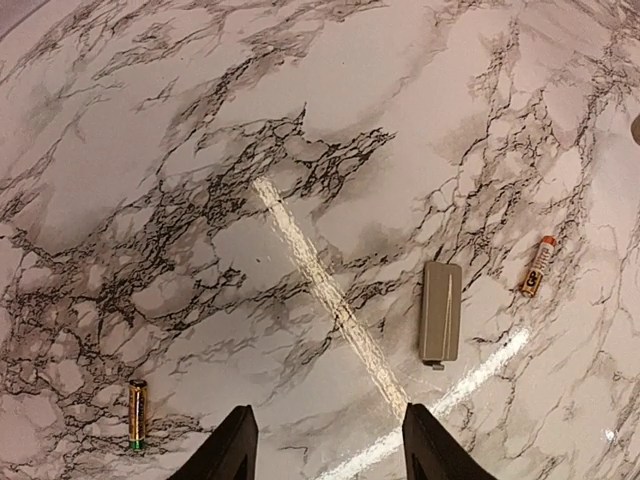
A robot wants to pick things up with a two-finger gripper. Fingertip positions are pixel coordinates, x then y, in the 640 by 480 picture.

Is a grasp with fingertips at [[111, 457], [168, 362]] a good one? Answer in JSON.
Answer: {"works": false, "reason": "slips"}

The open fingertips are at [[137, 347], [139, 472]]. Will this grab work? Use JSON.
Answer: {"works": true}

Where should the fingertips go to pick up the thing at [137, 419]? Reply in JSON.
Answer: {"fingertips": [[116, 408], [163, 421]]}

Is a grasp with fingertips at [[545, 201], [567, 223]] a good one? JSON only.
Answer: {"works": false, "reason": "misses"}

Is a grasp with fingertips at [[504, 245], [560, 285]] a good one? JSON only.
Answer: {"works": true}

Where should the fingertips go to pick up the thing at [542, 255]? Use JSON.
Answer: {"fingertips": [[520, 251], [550, 277]]}

